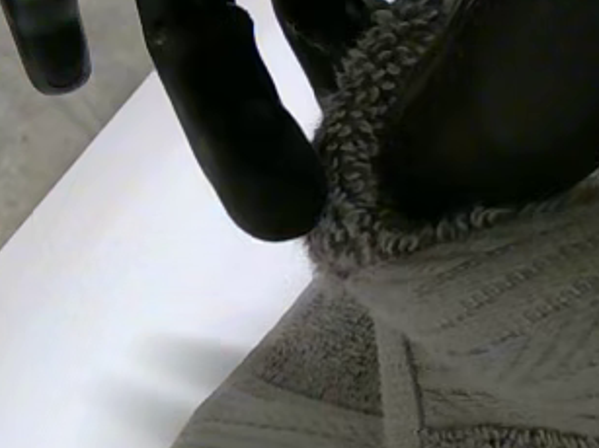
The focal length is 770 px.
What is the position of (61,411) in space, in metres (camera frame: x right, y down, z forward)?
(-0.106, 0.084, 0.330)

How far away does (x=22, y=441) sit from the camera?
1.094ft

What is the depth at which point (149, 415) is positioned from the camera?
28.8cm

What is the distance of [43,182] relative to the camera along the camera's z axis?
56.5 centimetres

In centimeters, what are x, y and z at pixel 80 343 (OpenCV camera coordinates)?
(-10.6, 5.8, 36.5)

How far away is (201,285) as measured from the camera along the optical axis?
1.083 feet

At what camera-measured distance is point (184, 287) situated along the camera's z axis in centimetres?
34.0

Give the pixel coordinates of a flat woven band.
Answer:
(598, 326)

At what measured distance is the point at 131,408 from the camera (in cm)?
29.8

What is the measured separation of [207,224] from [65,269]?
120 mm

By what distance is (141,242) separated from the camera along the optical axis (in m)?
0.401

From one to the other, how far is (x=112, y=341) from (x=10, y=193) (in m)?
0.251

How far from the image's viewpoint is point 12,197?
55.1cm
